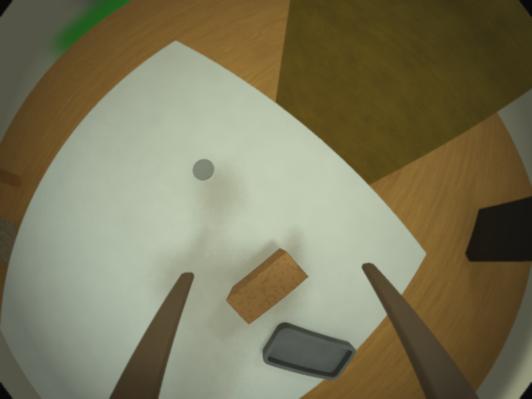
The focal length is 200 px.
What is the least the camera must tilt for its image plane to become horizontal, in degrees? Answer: approximately 11 deg
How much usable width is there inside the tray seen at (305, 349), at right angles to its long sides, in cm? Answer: approximately 4.2 cm
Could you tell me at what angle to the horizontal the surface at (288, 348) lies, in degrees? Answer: approximately 0 deg
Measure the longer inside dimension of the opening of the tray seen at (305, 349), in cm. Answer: approximately 9.1 cm
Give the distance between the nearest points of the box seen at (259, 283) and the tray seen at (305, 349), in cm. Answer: approximately 3.7 cm
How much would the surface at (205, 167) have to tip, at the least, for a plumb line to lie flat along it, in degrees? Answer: approximately 90 deg
